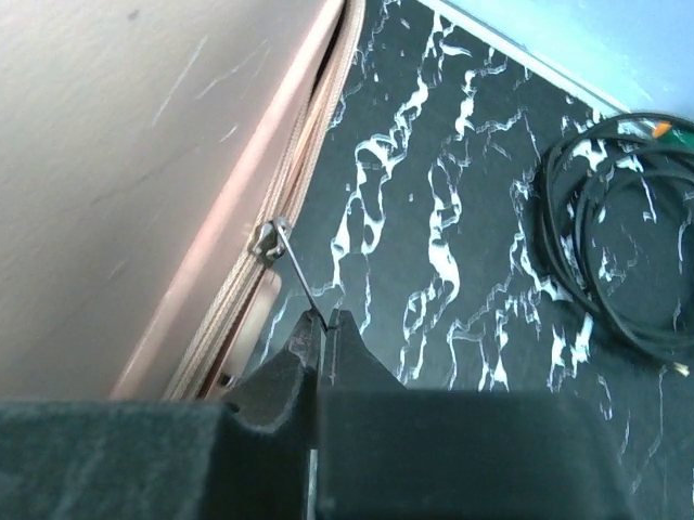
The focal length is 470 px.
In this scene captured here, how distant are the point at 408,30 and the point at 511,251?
0.168 meters

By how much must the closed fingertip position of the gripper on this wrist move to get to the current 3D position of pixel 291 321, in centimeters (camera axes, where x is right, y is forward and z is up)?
(-2.3, 9.7, -1.3)

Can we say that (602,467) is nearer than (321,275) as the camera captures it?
Yes

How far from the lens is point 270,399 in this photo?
0.077 m

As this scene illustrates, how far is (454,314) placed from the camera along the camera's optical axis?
269 millimetres

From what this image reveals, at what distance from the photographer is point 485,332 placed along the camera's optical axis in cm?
27.1

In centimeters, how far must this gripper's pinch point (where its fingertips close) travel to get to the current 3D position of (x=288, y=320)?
10.0

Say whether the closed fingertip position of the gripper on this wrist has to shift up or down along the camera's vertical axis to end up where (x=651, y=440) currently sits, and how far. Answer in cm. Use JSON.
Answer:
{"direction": "down", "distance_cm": 8.9}

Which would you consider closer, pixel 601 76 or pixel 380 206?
pixel 380 206

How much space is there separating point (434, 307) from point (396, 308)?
2.3 centimetres

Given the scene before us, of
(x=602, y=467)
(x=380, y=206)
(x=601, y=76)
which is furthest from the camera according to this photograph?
(x=601, y=76)

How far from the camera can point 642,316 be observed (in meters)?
0.302

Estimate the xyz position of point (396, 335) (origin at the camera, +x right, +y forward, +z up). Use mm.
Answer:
(27, 257, -41)

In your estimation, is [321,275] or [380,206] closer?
[321,275]

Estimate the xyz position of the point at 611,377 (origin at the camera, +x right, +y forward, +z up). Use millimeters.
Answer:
(161, 283, -72)

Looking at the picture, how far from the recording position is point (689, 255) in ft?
1.077

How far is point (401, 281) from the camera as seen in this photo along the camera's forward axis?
26.8 cm

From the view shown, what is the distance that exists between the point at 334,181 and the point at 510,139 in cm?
13.1

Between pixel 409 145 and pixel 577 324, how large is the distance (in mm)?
153

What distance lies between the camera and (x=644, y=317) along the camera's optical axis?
0.302 metres

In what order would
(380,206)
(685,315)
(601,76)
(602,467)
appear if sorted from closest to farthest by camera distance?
1. (602,467)
2. (380,206)
3. (685,315)
4. (601,76)

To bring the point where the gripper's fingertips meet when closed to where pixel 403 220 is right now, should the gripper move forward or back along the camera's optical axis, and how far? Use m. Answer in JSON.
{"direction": "forward", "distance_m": 0.131}

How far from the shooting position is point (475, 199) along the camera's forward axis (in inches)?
11.69

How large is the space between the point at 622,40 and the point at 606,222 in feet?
0.444

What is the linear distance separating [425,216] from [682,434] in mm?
209

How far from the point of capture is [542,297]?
0.945ft

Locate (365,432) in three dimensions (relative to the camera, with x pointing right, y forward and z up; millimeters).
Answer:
(1, 32, -12)
